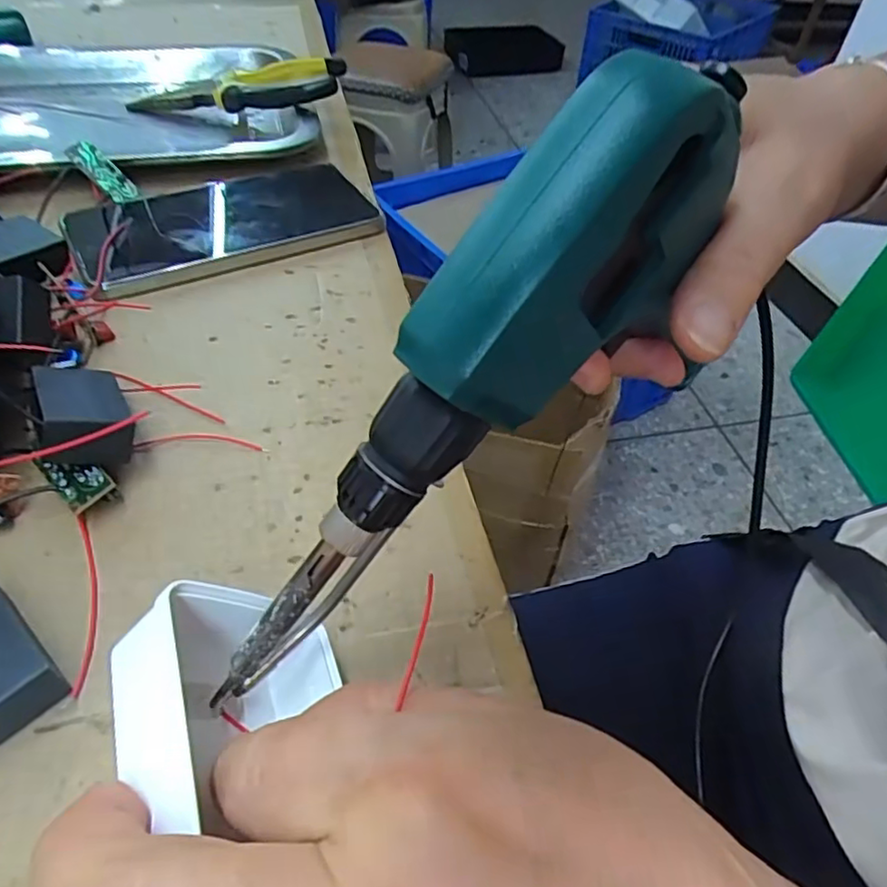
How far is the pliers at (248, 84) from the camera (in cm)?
46.1
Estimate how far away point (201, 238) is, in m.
0.35
